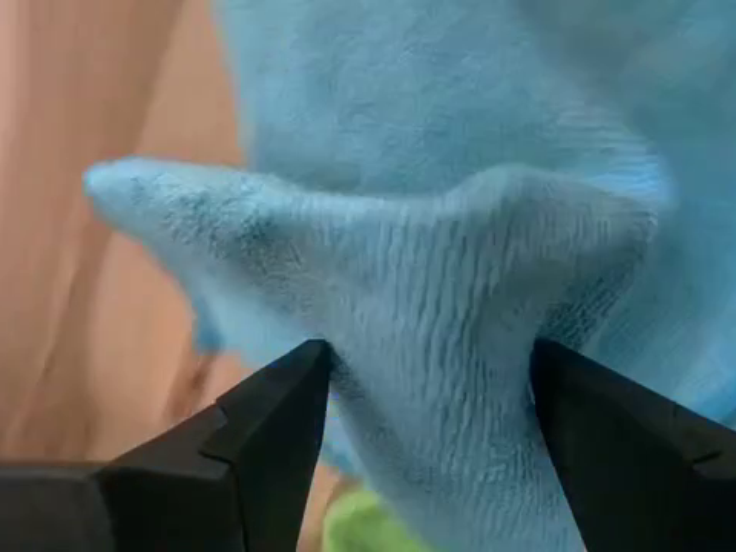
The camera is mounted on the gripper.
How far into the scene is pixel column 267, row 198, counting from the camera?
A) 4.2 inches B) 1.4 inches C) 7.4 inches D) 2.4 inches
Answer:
A
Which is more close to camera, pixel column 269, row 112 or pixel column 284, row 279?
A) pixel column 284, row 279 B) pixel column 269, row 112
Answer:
A
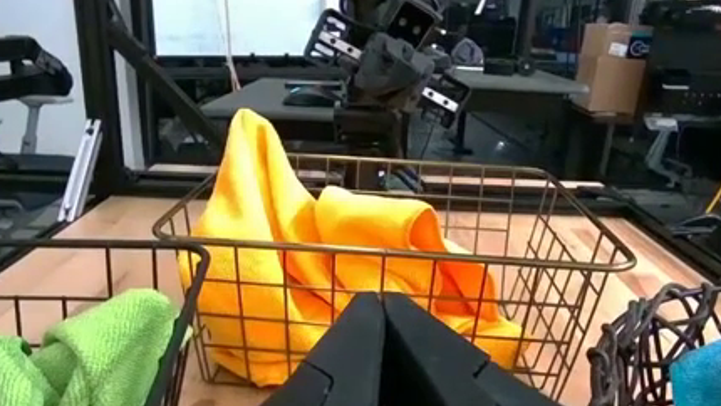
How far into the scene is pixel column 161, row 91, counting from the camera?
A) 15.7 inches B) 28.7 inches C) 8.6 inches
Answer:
B
